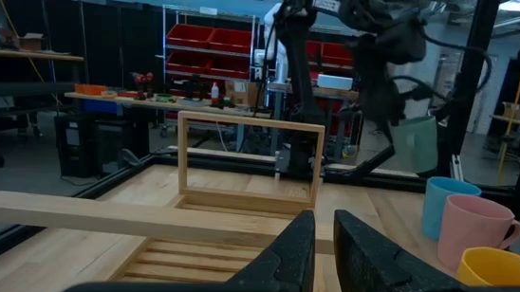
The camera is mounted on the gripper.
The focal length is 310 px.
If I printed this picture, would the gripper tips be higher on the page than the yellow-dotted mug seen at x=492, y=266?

Yes.

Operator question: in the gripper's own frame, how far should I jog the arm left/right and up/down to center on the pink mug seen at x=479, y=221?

Right by 23.2 cm, down by 14.8 cm.

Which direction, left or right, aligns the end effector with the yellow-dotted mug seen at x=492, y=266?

Right.

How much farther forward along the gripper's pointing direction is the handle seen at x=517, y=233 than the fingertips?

27.9 cm.

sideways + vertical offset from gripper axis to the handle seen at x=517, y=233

Right by 29.4 cm, down by 17.0 cm.

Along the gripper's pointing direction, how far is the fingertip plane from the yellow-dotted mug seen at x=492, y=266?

17.5 cm.

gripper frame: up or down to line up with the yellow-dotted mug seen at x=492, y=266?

Down.

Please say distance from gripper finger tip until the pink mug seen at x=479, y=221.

38.8 cm.

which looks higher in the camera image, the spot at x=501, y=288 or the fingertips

The fingertips.

